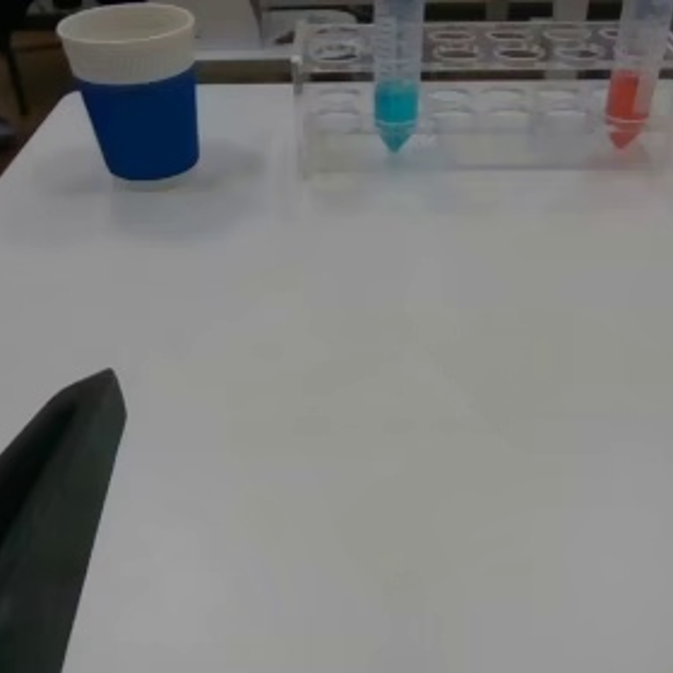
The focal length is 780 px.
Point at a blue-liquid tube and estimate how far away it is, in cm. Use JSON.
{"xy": [392, 92], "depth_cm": 46.8}
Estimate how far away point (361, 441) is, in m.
0.320
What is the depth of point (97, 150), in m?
0.523
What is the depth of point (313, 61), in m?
0.495
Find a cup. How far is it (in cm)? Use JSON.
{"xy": [126, 44], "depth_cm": 41.3}
